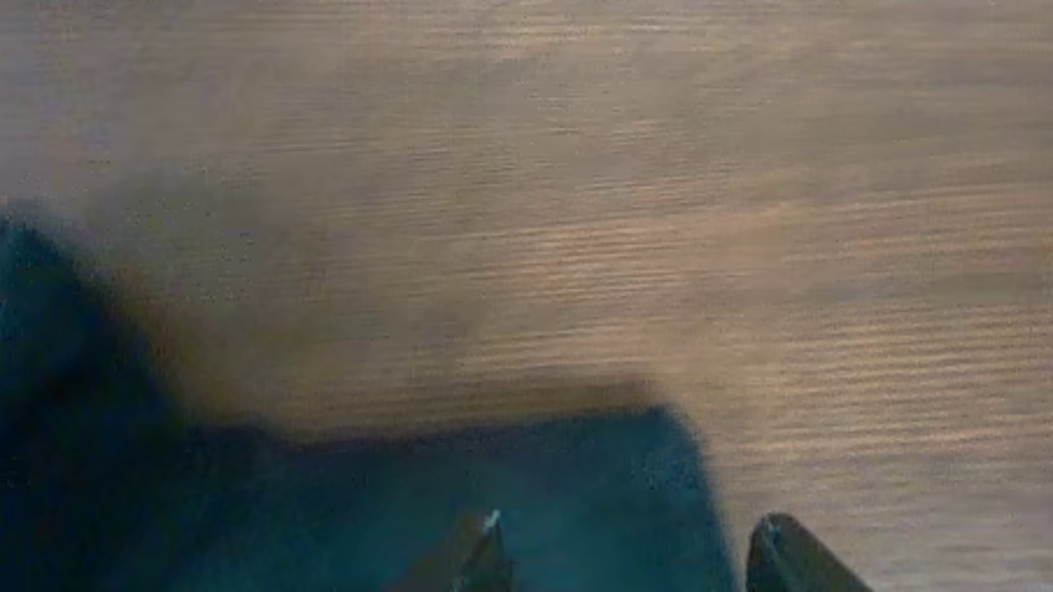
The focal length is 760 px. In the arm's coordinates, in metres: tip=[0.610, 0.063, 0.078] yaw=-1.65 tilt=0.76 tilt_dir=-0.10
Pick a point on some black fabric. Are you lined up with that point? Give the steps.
Black fabric: at (136, 551)
Where the gripper would land if lowered vertically: (618, 542)
Gap right in the image: about -0.104 m
Gap up in the image: about -0.003 m
Image right, in the arm's axes = (cos(yaw), sin(yaw)) = (cos(-1.65), sin(-1.65)) = (-0.079, -0.997)
Image up, in the arm's axes = (-sin(yaw), cos(yaw)) = (0.997, -0.079)
Move = gap right * image right + gap up * image up = -0.104 * (-0.079, -0.997) + (-0.003) * (0.997, -0.079) = (0.005, 0.104) m
Goal = tip + move = (0.610, 0.063) + (0.005, 0.104) = (0.615, 0.167) m
Distance to move = sqrt(0.005^2 + 0.104^2) = 0.104 m
Lined up (within 0.02 m)? 0.104 >= 0.02, so no
